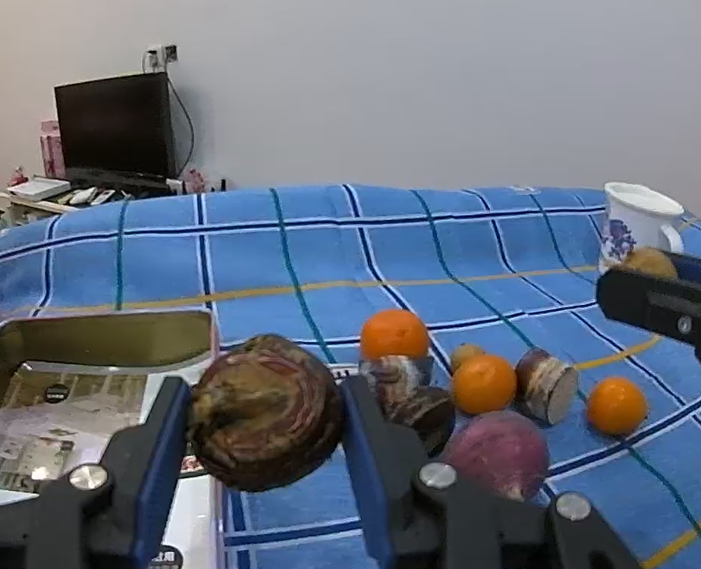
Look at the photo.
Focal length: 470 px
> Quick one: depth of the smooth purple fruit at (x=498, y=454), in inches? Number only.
7.5
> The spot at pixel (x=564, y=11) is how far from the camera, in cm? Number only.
109.5
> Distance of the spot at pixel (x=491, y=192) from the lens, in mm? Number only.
524
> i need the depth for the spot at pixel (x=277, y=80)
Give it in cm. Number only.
153.4
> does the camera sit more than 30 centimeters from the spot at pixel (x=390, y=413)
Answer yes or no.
No
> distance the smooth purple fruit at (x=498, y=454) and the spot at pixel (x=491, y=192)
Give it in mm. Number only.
391
